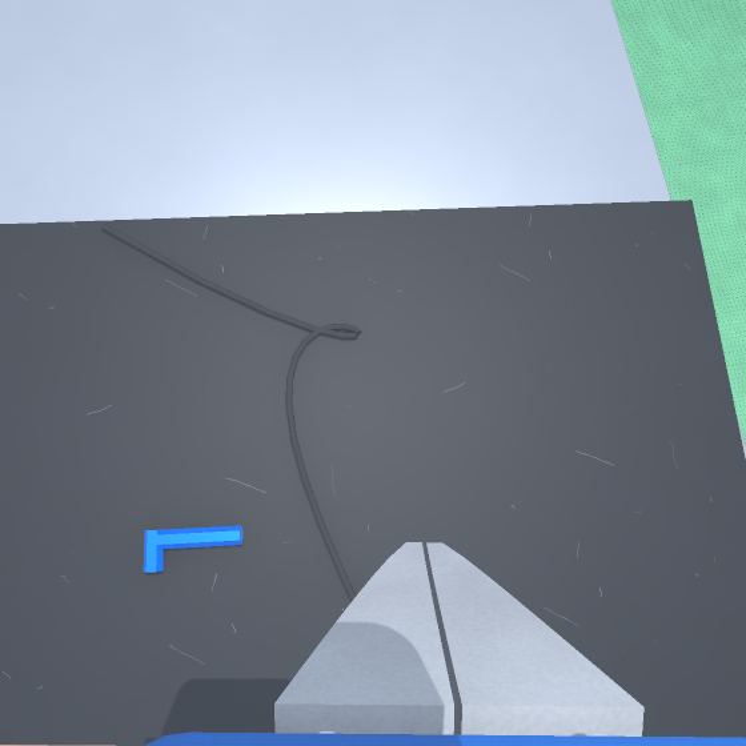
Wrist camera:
Compute the lateral displacement of the hex key from the center of the fingertips.
3.7 inches to the left
Along the gripper's forward direction, how far do the fingertips have left to the hex key?
4.1 inches
To get the tool pointing straight at the point at (x=200, y=324), which way do I go and by how much?
3.7 inches to the left; 1.8 inches up
If I wanted my jaws lined up with the point at (x=684, y=241), how far would I slide sideways?
5.7 inches to the right
Does pointing the jaws straight at the point at (x=684, y=241) require an upward or a downward shift in the gripper camera image?
up
In order to align with the point at (x=271, y=636), should the arm translate left or right?
left
how far in front of the tool tip is the point at (x=271, y=636), along the approach
3.9 inches
